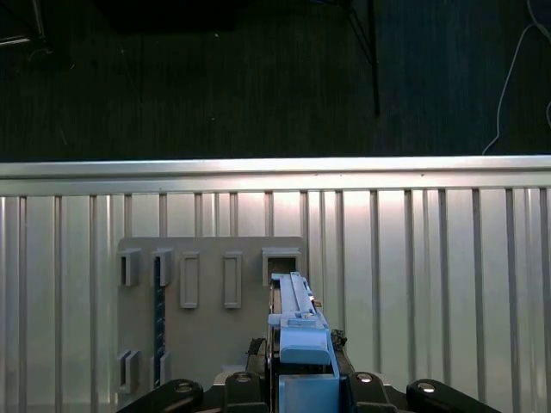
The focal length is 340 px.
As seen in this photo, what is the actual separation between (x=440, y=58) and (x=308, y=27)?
497 millimetres

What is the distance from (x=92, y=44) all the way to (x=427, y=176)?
1279mm

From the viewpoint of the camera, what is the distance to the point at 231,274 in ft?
1.197

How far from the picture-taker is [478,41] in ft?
4.097

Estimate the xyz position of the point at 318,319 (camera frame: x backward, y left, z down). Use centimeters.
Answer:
(-14.8, -1.8, 4.8)

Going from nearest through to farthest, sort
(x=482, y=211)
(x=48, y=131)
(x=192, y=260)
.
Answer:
1. (x=192, y=260)
2. (x=482, y=211)
3. (x=48, y=131)

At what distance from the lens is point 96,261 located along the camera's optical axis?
378 millimetres

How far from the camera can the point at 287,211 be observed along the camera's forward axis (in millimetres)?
384

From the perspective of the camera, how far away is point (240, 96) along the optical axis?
47.32 inches

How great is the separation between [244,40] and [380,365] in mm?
1162

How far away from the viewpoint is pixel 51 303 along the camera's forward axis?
0.376 metres

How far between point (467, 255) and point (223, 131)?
37.97 inches

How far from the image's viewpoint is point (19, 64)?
119.1 cm

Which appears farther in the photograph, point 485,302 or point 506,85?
point 506,85

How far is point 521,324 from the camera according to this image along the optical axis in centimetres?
38.4

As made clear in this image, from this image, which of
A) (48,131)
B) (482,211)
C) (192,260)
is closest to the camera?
(192,260)

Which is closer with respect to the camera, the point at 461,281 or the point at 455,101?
the point at 461,281

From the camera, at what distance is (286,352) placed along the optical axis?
0.395 feet

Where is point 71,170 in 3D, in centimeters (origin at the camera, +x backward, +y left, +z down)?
(-37.9, 22.9, -4.4)

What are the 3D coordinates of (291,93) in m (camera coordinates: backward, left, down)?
(-1.208, -0.056, -0.415)

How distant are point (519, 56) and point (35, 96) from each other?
1766 millimetres

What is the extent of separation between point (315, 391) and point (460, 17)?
5.027 ft
